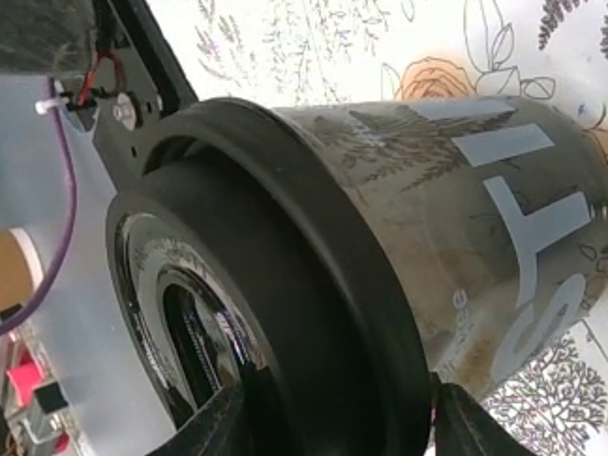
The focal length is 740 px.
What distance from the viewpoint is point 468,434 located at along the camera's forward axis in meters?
0.11

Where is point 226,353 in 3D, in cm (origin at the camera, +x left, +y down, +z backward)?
(1.4, 2.4, -13.7)

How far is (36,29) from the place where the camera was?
96 millimetres

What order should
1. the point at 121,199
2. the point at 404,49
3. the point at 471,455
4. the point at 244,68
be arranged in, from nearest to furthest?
the point at 471,455, the point at 121,199, the point at 404,49, the point at 244,68

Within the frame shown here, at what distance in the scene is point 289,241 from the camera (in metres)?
0.12

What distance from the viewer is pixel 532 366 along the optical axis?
0.722ft

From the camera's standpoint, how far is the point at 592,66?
18.0 cm

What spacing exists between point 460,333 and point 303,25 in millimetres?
166

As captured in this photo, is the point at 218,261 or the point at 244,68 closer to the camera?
the point at 218,261

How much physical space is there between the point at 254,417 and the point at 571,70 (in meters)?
0.12

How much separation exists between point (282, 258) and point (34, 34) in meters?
0.05

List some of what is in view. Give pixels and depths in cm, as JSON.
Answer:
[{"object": "round black plastic lid", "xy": [299, 250], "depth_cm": 12.1}, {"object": "coffee cup", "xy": [503, 203], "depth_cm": 14.7}]

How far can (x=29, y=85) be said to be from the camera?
54.4 centimetres

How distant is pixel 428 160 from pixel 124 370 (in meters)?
0.47

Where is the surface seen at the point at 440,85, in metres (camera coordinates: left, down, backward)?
(-0.041, -0.042, -0.223)

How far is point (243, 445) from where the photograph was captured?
120 millimetres

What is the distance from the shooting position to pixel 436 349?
0.425ft

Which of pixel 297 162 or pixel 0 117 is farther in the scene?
pixel 0 117
